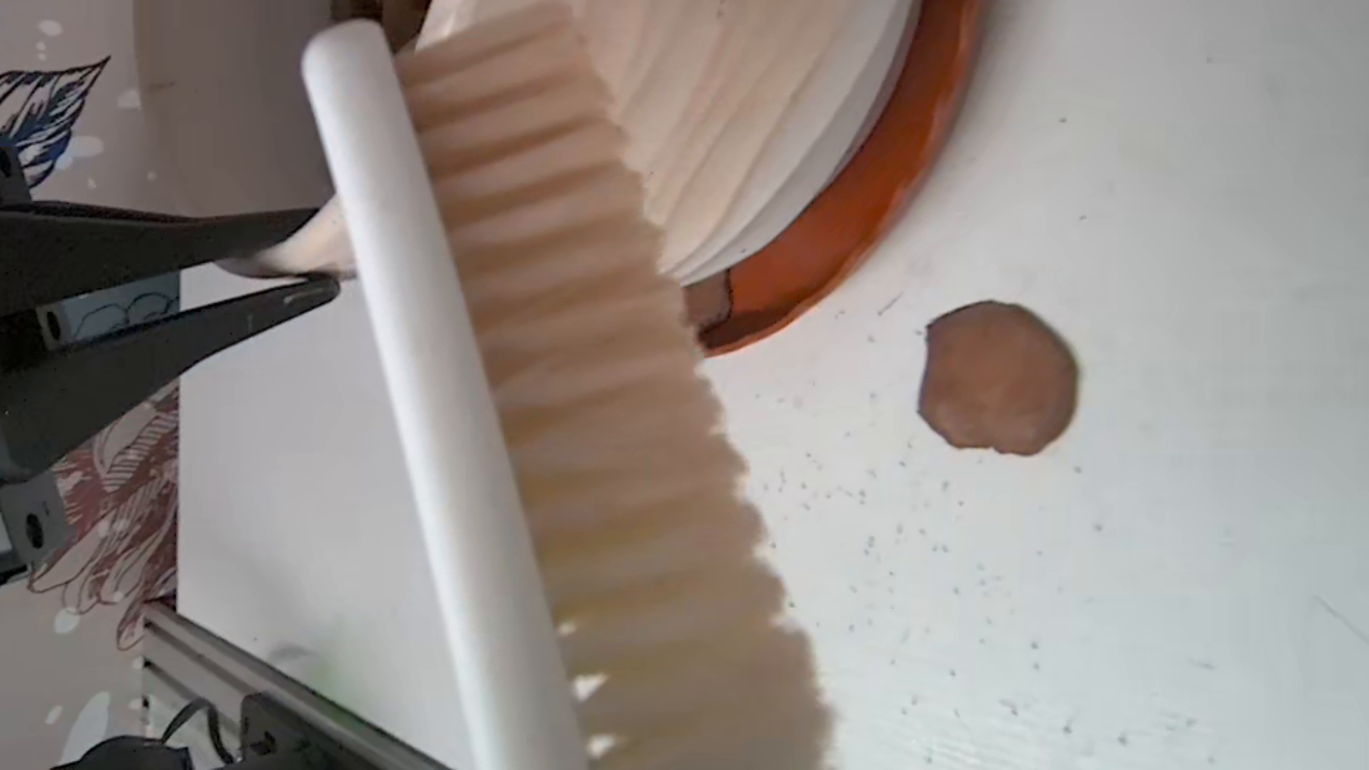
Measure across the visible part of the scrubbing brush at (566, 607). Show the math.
True size ~ 3.0 cm
Edge pixels: (447, 629), (769, 572)
Size in the image = sqrt((769 - 447)**2 + (629 - 572)**2) = 327 px
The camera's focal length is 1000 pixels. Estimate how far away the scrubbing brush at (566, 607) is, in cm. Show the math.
Depth = focal length * true size / size in the image = 1000 * 3.0 / 327 = 9.2 cm
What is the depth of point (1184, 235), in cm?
24.8
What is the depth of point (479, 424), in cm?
8.7
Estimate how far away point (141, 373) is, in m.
0.221
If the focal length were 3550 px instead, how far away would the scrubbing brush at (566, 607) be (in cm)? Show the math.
Depth = focal length * true size / size in the image = 3550 * 3.0 / 327 = 32.6 cm
